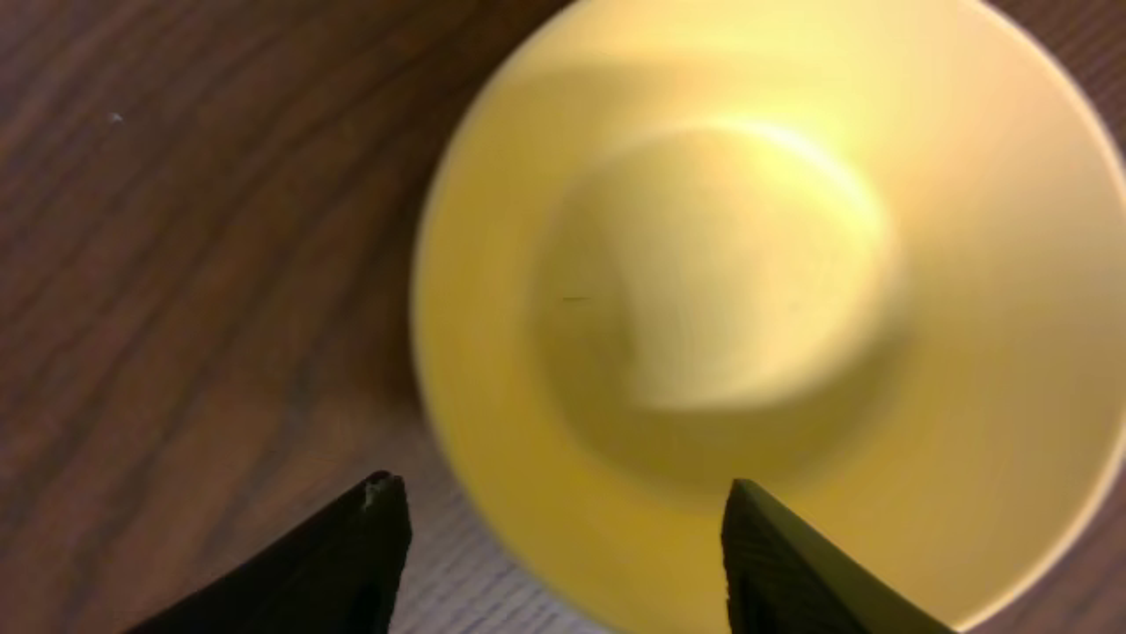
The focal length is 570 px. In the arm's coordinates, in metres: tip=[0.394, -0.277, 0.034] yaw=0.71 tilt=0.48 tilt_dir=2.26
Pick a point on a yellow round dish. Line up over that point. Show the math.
Yellow round dish: pixel (771, 270)
Spot straight below the gripper: (556, 480)
Gap right in the picture ~ 0.052 m
Gap up in the picture ~ 0.048 m
Picture right, in the arm's axes = (cos(yaw), sin(yaw)) = (cos(0.71), sin(0.71)) = (0.758, 0.652)
Picture up, in the arm's axes = (-sin(yaw), cos(yaw)) = (-0.652, 0.758)
Move = gap right * picture right + gap up * picture up = 0.052 * (0.758, 0.652) + 0.048 * (-0.652, 0.758) = (0.008, 0.070) m
New position = tip + move = (0.394, -0.277) + (0.008, 0.070) = (0.402, -0.207) m
Distance to move = sqrt(0.008**2 + 0.070**2) = 0.070 m
Already lined up (within 0.02 m)? 0.070 >= 0.02, so no
